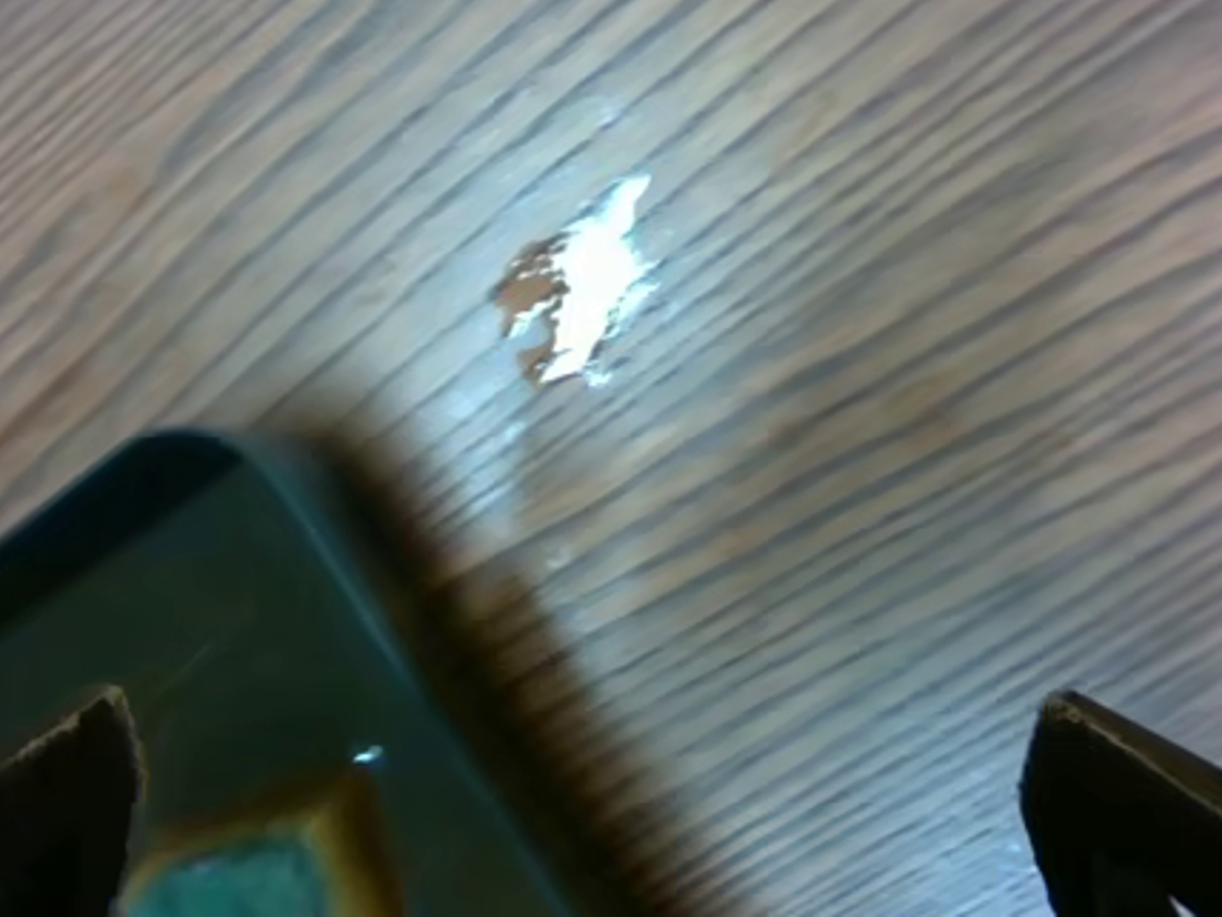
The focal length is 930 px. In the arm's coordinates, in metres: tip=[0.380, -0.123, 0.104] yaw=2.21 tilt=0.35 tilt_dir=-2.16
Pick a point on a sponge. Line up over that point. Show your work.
Sponge: at (289, 858)
Spot straight below the gripper: (641, 509)
Offset right in the image ≈ -0.071 m
Offset up in the image ≈ -0.070 m
Image right, in the arm's axes = (cos(yaw), sin(yaw)) = (cos(2.21), sin(2.21)) = (-0.597, 0.803)
Image up, in the arm's axes = (-sin(yaw), cos(yaw)) = (-0.803, -0.597)
Move = offset right × image right + offset up × image up = -0.071 × (-0.597, 0.803) + (-0.070) × (-0.803, -0.597) = (0.099, -0.015) m
Goal = tip + move = (0.380, -0.123) + (0.099, -0.015) = (0.479, -0.138) m
Distance to move = √(0.099² + (-0.015)²) = 0.100 m
Already lined up (within 0.02 m)? 0.100 ≥ 0.02, so no
